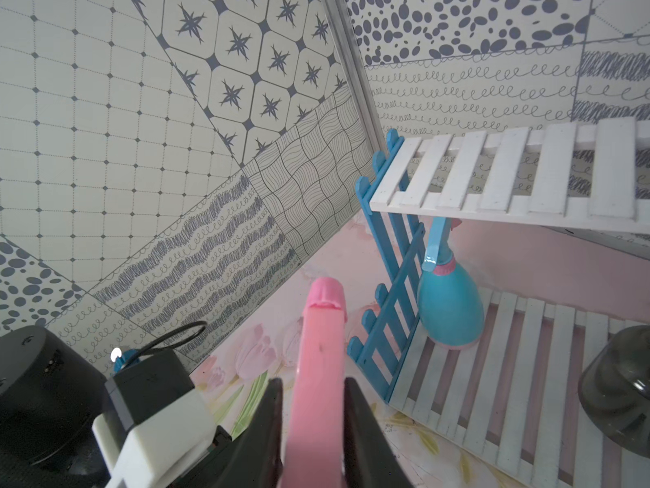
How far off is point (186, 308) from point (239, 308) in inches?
5.02

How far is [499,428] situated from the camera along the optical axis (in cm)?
33.9

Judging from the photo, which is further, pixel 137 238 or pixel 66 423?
pixel 137 238

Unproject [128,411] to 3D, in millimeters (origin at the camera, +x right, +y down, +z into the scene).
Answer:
(-80, 63, 107)

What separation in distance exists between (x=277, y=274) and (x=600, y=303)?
58.9cm

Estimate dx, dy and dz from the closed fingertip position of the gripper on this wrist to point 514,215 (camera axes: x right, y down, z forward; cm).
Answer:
(14.3, -6.9, 11.2)

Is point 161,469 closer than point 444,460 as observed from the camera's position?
Yes

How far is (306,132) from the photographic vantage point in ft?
2.01

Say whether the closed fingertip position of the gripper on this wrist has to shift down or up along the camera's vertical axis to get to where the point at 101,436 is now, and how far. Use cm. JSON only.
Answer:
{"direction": "down", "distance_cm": 3.3}

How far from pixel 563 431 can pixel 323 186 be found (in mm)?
566

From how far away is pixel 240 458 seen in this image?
2.46 inches

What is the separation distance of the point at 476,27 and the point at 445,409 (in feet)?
1.62

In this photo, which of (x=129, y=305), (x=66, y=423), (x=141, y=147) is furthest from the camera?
(x=129, y=305)

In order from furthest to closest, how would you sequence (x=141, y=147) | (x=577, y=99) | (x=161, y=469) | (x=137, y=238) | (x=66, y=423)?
(x=137, y=238)
(x=141, y=147)
(x=577, y=99)
(x=66, y=423)
(x=161, y=469)

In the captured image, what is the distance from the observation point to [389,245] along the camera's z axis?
341mm

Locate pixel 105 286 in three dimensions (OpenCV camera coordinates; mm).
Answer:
(-409, 74, 485)

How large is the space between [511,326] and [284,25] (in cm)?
61.1

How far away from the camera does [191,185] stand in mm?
509

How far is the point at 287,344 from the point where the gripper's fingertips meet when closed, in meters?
0.48

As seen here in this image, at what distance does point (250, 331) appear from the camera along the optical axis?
607mm

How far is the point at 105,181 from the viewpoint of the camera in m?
0.43

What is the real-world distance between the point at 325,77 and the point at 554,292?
1.823 feet

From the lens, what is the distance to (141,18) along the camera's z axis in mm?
387

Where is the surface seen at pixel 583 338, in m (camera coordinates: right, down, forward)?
(0.323, 0.111, 0.365)

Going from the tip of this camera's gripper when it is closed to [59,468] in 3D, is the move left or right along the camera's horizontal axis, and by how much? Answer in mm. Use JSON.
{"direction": "left", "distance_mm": 157}

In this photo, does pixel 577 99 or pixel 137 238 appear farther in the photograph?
pixel 137 238

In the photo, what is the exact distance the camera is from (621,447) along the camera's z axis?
297mm
